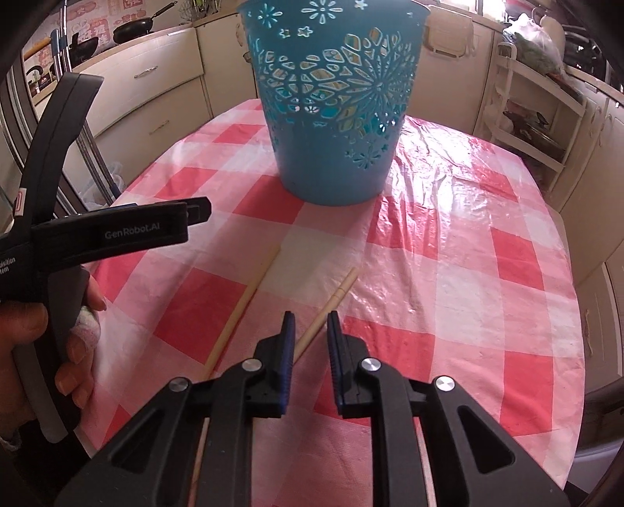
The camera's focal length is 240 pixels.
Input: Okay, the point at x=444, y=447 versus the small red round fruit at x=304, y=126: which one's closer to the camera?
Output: I'd need a view that shows the small red round fruit, and this one doesn't.
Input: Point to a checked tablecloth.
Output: x=449, y=273
